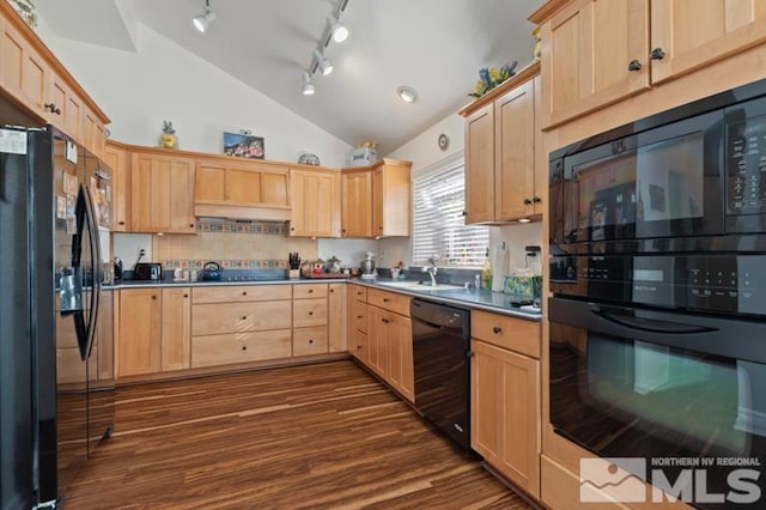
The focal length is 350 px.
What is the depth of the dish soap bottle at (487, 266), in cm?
279.9
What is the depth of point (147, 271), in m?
3.646
